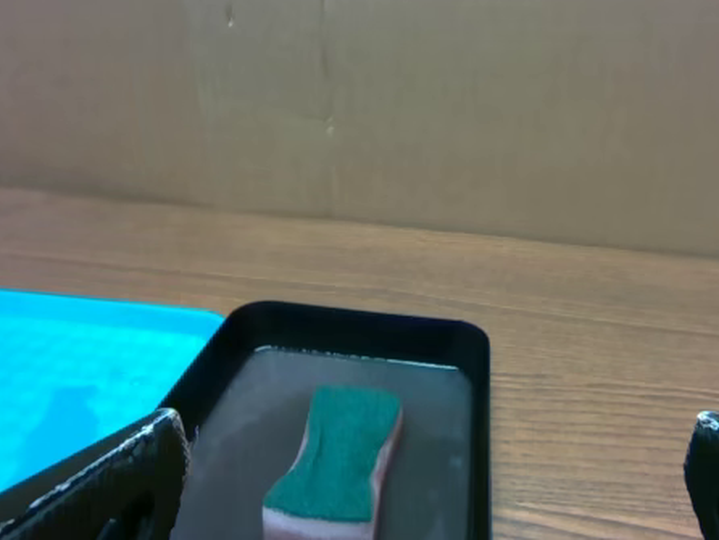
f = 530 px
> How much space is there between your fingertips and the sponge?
Approximately 196 millimetres
